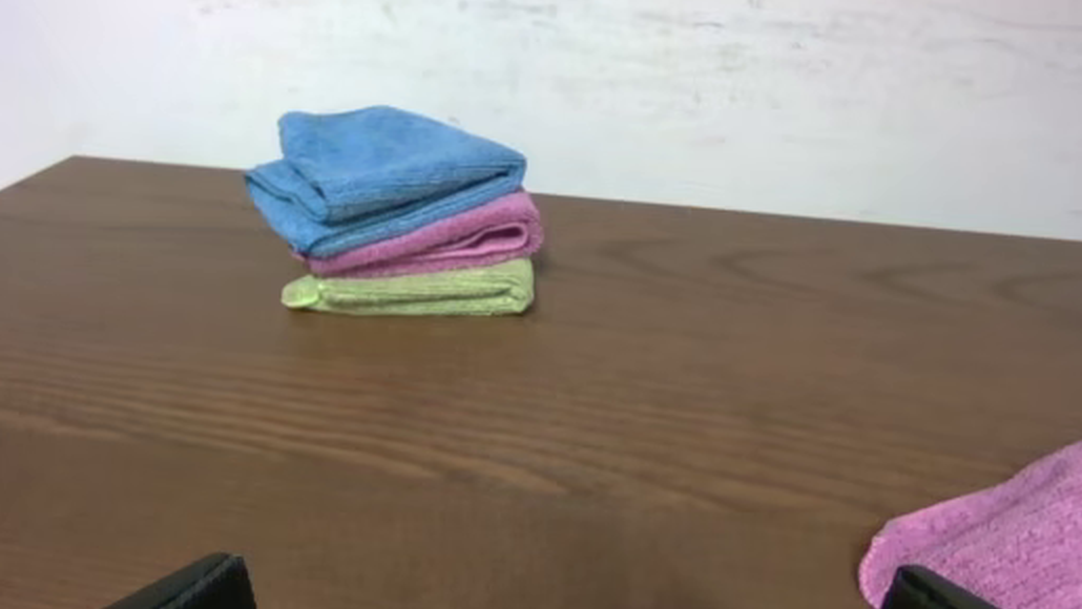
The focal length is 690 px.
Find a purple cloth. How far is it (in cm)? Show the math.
Pixel: (488, 236)
Endpoints: (336, 277), (539, 219)
Apparent size = sqrt((539 - 336)^2 + (277 - 219)^2) = 211 px
Physical size: about 13.3 cm
Distance from the camera = focal length * physical size / apparent size = 690 * 13.3 / 211 = 43.5 cm
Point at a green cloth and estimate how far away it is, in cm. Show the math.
Pixel: (488, 290)
Endpoints: (287, 305), (532, 285)
Apparent size = sqrt((532 - 287)^2 + (305 - 285)^2) = 246 px
Physical size: about 15.4 cm
Distance from the camera = focal length * physical size / apparent size = 690 * 15.4 / 246 = 43.2 cm
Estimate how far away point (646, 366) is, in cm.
40.2
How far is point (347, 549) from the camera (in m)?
0.287
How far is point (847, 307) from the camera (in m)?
0.469
